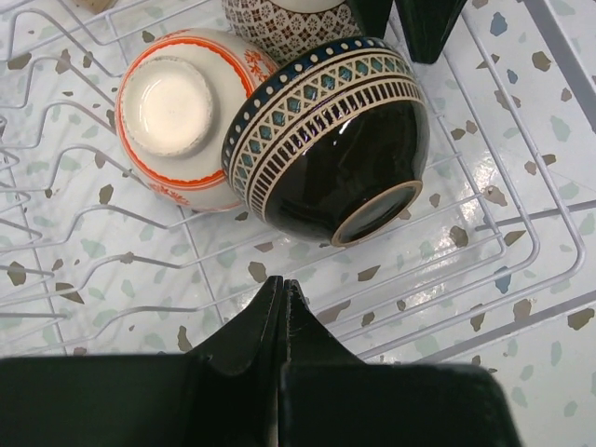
[request] As seen in the photo, which lies farther from the camera: pixel (561, 330) or pixel (367, 222)?
[reply] Pixel (561, 330).
